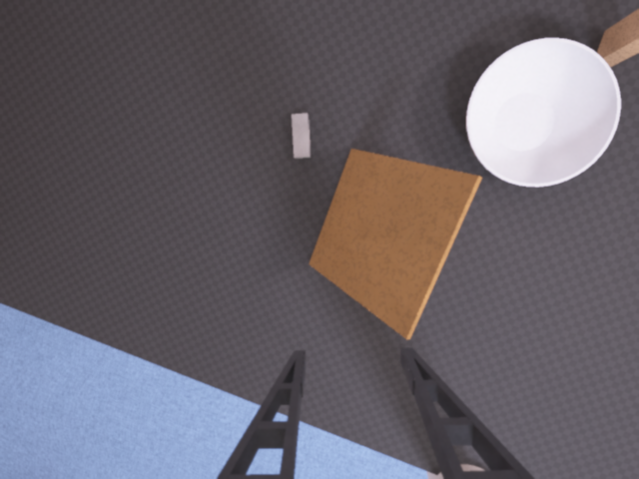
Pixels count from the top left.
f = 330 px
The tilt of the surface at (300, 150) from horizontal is 0°.
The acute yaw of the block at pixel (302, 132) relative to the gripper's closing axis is 89°.
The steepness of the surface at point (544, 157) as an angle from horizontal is 29°.
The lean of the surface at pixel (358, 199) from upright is 43°.
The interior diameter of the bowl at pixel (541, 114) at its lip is 5.6 in.
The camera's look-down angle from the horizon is 79°.
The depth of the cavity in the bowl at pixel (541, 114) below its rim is 1.5 in.
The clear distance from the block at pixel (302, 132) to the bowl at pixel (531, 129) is 7.1 in.
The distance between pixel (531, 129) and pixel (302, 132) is 10.5 in.
